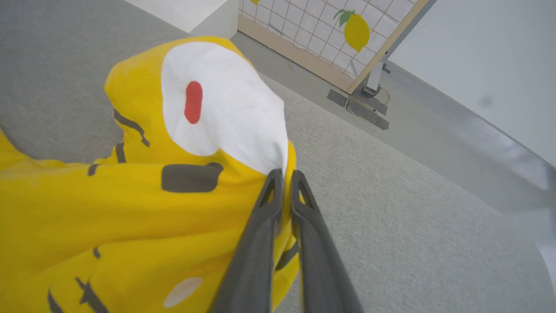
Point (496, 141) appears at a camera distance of 33.5 in.
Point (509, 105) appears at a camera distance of 28.3 in.
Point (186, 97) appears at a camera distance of 4.8 in.
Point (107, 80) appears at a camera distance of 5.7 in.
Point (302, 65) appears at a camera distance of 29.8 in.
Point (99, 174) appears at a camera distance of 4.2 in.
